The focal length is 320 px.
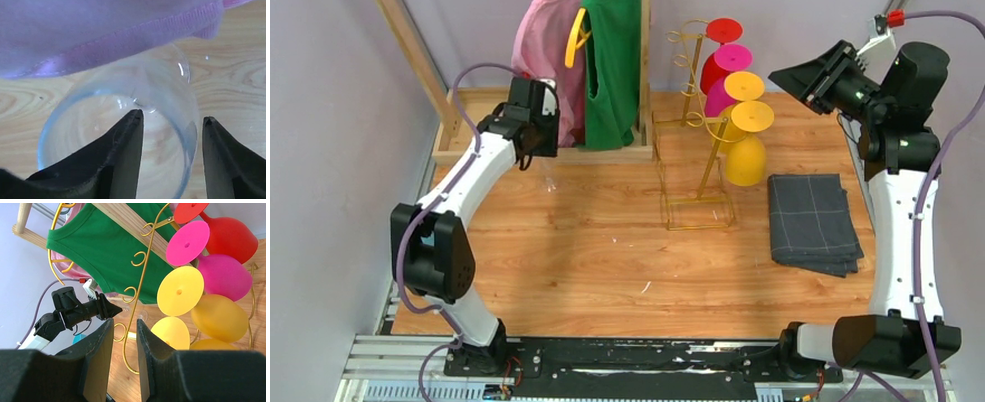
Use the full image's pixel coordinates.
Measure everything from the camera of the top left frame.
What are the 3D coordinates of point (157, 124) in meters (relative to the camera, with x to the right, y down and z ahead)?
(0.016, 0.016, 0.201)

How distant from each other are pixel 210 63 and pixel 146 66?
103 mm

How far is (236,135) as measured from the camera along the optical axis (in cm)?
29.4

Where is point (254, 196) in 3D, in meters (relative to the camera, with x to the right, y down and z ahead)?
(0.022, 0.018, 0.056)

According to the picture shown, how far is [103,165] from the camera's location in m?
0.09

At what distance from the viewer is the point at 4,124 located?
0.33m

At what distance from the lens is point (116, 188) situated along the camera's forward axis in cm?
9.2

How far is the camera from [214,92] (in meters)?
0.29

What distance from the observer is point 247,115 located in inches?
11.35

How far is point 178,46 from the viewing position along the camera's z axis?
28.5 centimetres

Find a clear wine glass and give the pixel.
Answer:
(91, 115)

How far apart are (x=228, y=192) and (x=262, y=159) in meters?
0.02

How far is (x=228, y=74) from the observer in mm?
284
